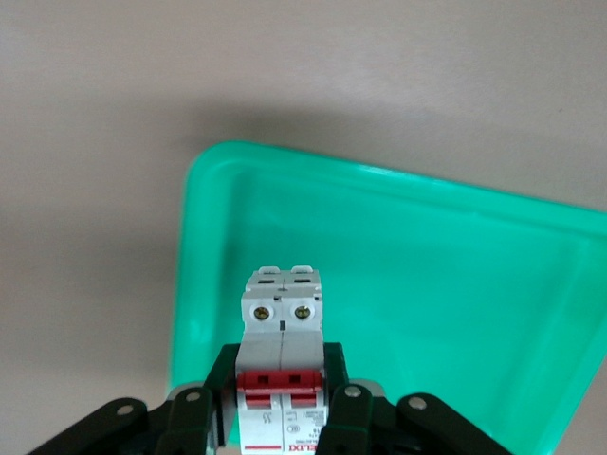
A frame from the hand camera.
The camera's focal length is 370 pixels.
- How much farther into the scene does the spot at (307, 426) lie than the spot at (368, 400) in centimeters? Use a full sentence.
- The depth gap between the spot at (368, 400) and the farther spot at (307, 426) is 3.5 centimeters.
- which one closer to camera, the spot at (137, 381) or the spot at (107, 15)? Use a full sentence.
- Checking the spot at (137, 381) against the spot at (107, 15), the one with less depth is the spot at (107, 15).
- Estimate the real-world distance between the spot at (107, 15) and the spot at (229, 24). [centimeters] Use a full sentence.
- The real-world distance between the spot at (107, 15) and the spot at (229, 24) is approximately 8.5 centimeters.
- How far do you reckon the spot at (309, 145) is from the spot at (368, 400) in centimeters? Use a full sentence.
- From the spot at (309, 145) to the spot at (368, 400) it is 19.8 centimeters.
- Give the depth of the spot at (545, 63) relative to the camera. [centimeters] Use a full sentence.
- The image puts the spot at (545, 63) at a depth of 24.8 centimeters.
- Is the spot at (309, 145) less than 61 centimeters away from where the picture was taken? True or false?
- True.
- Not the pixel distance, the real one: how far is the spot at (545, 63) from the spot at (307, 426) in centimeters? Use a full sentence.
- The segment joining the spot at (545, 63) and the spot at (307, 426) has a length of 27.1 centimeters.
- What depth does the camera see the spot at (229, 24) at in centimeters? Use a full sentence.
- Seen from the camera, the spot at (229, 24) lies at a depth of 24.8 centimeters.
